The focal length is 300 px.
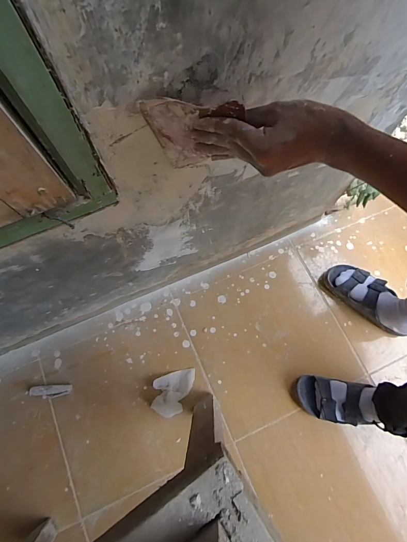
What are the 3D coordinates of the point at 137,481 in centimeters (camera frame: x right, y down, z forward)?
(-16.0, 51.2, 71.8)

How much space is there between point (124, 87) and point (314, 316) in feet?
2.469

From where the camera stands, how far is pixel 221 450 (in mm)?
333

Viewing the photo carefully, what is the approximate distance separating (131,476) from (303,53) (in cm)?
88.8

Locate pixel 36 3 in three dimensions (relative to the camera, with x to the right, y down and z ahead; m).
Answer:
(-0.111, -0.177, 0.196)

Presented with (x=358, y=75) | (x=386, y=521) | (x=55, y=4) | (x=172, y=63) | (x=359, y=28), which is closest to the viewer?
(x=55, y=4)

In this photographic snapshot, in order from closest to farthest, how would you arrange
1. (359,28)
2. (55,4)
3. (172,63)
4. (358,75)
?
(55,4)
(172,63)
(359,28)
(358,75)

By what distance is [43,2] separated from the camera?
197 mm

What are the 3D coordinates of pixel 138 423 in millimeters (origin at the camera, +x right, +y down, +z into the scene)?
(-168, 392, 760)

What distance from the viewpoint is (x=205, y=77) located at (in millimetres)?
299

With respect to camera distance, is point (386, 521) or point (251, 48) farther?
point (386, 521)

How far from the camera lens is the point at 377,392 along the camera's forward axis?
678 millimetres

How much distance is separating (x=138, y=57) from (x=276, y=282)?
2.334ft

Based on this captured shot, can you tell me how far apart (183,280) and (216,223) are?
11.32 inches

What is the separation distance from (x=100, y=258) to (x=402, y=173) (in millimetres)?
476

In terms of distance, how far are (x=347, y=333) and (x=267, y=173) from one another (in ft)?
2.198

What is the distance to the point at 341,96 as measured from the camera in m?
0.414

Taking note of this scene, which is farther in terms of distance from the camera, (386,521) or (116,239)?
(386,521)

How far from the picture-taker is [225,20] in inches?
10.13

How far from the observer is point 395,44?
0.371 metres

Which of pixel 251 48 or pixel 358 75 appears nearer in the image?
pixel 251 48

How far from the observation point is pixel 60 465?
29.02 inches

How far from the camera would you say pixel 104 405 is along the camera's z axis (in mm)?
769
